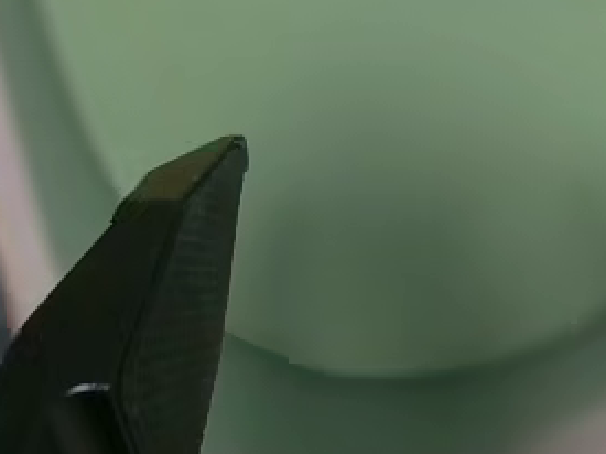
camera to the spot at pixel (x=305, y=20) distance pls
=> 24.9 cm
Range to the spot at pixel (x=170, y=34)?
=> 25.4 cm
The spot at pixel (x=36, y=5) or the spot at pixel (x=168, y=236): which one is nearer the camera?
=> the spot at pixel (x=168, y=236)
In this image, which is closer: the spot at pixel (x=181, y=31) or the spot at pixel (x=144, y=265)?
=> the spot at pixel (x=144, y=265)
The spot at pixel (x=102, y=435) is how far from the camera?
=> 8.7 cm
How much distance lies between the spot at pixel (x=144, y=265) and the spot at pixel (x=170, y=34), point to point?
=> 16.9 cm
Tell me the distance between the spot at pixel (x=181, y=31) and the spot at pixel (x=102, y=435).
=> 18.4 cm
